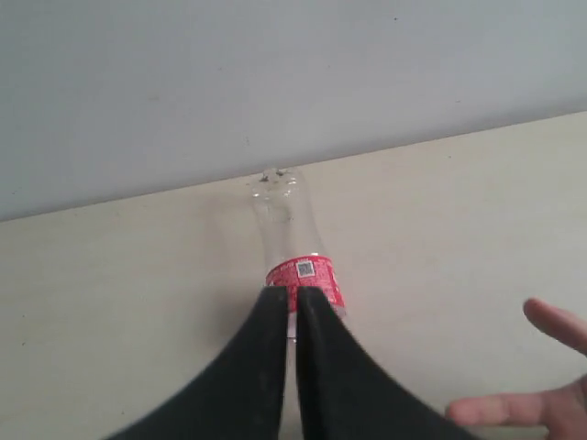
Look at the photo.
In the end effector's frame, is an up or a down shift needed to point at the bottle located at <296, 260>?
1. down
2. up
1.
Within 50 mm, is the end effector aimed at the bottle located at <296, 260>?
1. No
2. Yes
1.
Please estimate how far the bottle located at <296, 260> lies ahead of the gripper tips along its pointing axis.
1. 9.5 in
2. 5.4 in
1.
